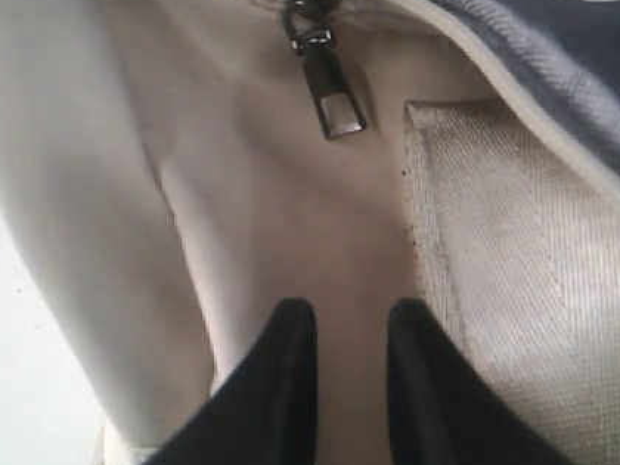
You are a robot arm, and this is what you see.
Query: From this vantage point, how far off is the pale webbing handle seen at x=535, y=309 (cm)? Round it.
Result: 13 centimetres.
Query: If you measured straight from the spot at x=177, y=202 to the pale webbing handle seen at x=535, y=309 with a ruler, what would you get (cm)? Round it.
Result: 7 centimetres.
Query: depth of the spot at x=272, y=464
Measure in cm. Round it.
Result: 8 centimetres.
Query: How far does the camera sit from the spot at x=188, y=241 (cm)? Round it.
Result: 13 centimetres.
